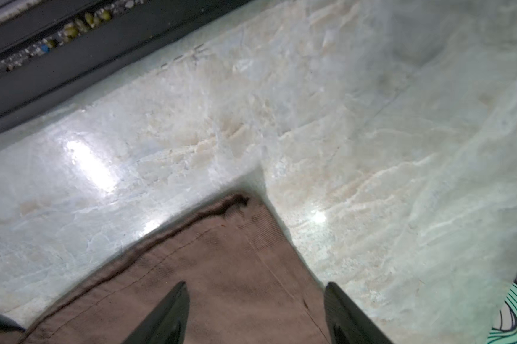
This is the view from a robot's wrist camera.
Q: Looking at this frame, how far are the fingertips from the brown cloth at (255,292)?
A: 9.1 centimeters
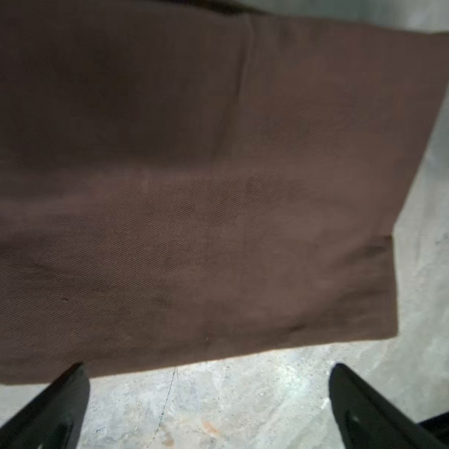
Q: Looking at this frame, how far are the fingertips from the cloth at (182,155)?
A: 11.6 centimeters
